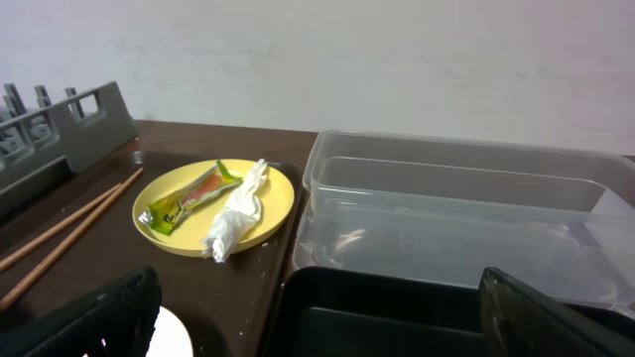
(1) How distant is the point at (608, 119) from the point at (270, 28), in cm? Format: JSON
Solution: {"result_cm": 58.7}
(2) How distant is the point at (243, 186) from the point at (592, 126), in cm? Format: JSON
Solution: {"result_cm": 59.0}
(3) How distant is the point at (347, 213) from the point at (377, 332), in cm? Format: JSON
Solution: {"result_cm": 9.8}
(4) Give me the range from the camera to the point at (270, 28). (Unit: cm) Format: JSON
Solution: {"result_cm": 53.2}
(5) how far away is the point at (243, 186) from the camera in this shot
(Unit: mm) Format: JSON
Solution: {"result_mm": 400}
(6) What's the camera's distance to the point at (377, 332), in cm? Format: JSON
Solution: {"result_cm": 25.9}
